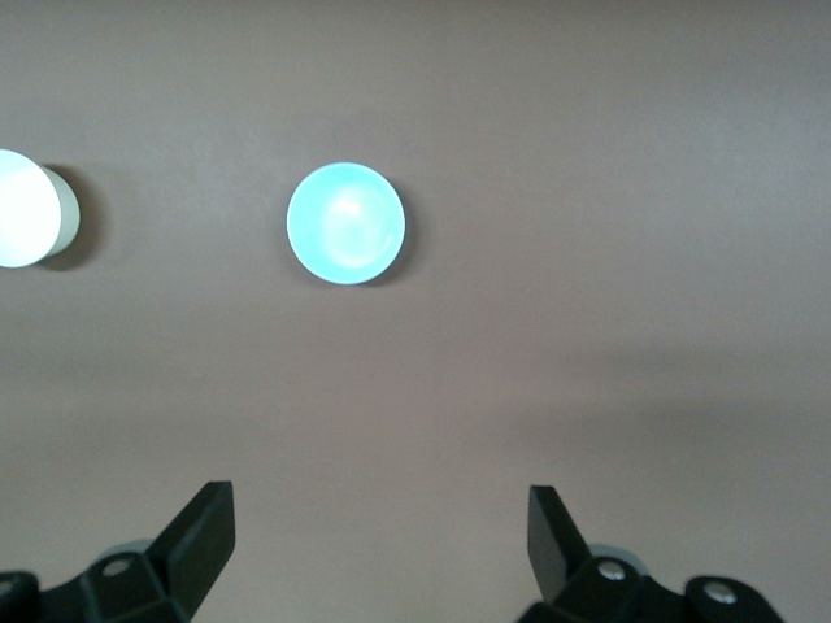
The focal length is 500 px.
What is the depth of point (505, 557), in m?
0.586
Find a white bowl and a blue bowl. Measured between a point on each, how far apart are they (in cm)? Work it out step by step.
White bowl: pixel (26, 207), depth ≈ 51.5 cm
Blue bowl: pixel (346, 223), depth ≈ 53.8 cm
Difference across the image ≈ 32.8 cm
Depth difference = 53.8 − 51.5 = 2.3 cm
Total distance = √(difference across the image² + depth difference²) = √(32.8² + 2.3²) = 32.9 cm
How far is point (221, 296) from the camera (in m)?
0.560
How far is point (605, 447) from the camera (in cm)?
56.2
